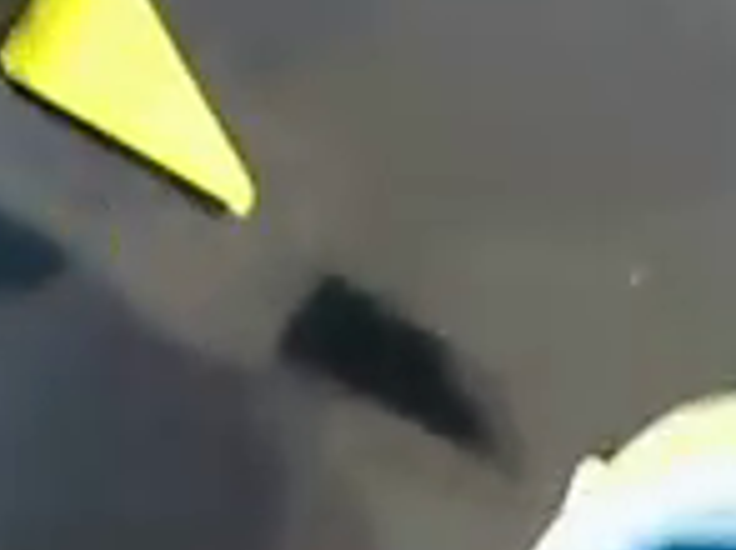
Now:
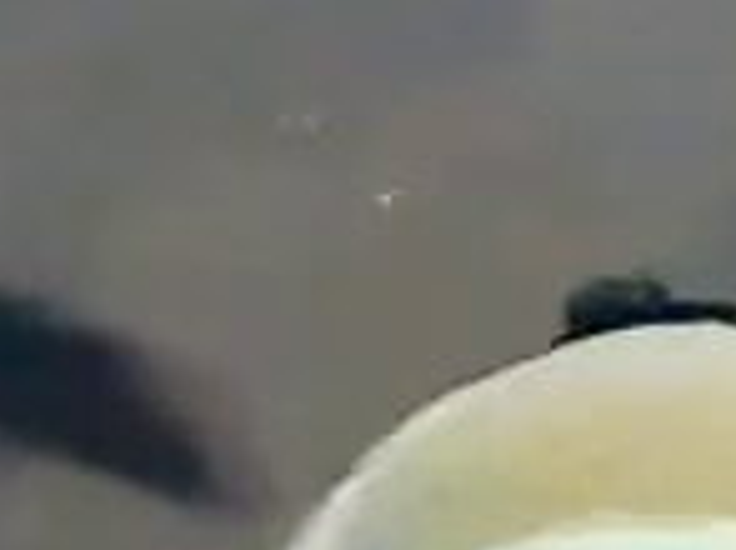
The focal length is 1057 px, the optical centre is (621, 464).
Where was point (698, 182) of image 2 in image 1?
out of view
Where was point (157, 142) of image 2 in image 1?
[475, 205]
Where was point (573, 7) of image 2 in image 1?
out of view
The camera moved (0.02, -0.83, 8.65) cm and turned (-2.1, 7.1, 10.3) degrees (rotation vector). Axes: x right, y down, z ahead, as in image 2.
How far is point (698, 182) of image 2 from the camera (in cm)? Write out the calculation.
In image 1: out of view, so can't triangulate
Depth by eye ~ 16.8 cm
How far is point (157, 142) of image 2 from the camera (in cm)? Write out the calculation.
In image 1: (475, 205)
Lens distortion: too large to triangulate
Depth by eye ~ 16.7 cm
